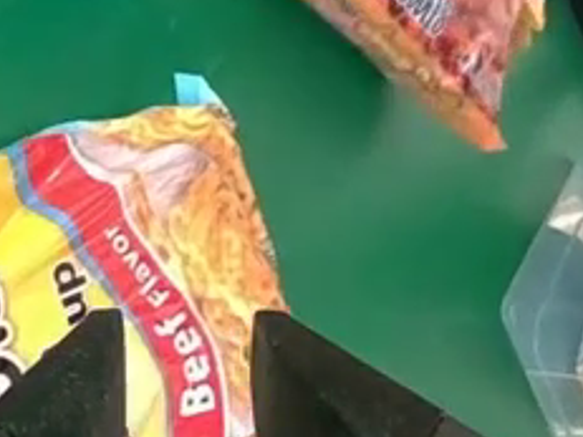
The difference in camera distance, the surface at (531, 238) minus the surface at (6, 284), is 25.8 centimeters.
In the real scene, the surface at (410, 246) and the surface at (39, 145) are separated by 18.7 centimeters, point to point.
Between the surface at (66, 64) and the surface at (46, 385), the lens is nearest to the surface at (46, 385).
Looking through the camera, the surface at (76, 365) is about 8.4 centimeters away.
